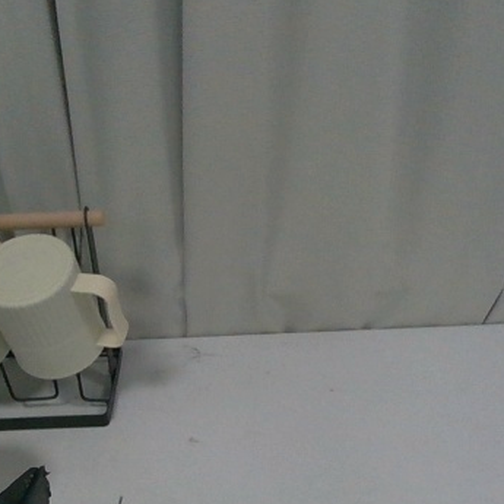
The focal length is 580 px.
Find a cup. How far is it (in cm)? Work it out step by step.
Location: (34, 289)
Edge pixels: (17, 238), (89, 364)
Size in the image = √((89 - 17)² + (364 - 238)²) = 145 px
True size ≈ 11.7 cm
Depth = focal length · true size / size in the image = 580 · 11.7 / 145 = 46.8 cm
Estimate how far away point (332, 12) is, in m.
0.458
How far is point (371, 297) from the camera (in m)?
0.633
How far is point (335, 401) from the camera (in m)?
0.552
